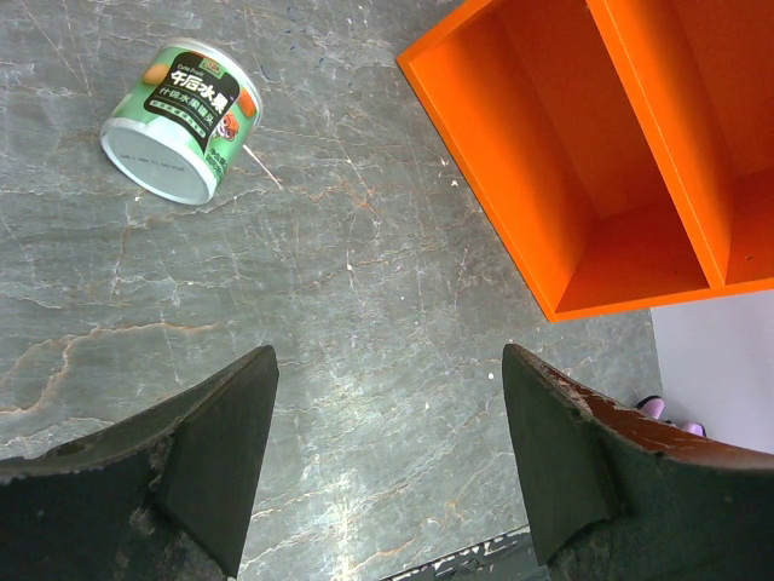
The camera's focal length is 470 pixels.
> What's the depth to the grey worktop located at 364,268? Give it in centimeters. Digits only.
39.4
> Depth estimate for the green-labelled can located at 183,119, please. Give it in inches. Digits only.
9.6
